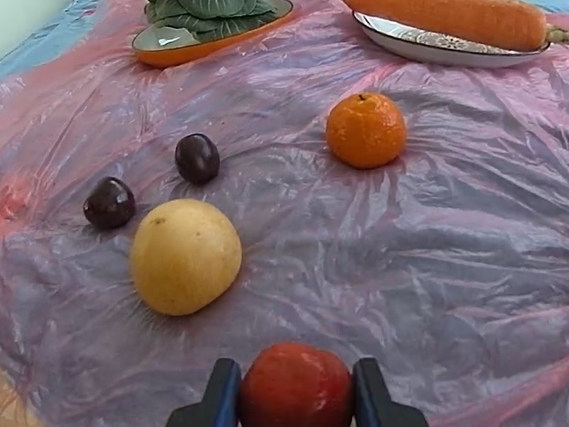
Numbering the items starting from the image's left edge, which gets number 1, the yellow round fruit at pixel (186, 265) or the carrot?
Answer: The yellow round fruit.
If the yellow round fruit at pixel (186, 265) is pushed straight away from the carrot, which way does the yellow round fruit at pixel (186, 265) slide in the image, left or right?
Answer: Left.
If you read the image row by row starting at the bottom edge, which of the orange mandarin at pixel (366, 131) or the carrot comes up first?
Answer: The orange mandarin.
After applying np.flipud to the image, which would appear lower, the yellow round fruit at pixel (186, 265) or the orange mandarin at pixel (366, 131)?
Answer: The orange mandarin.
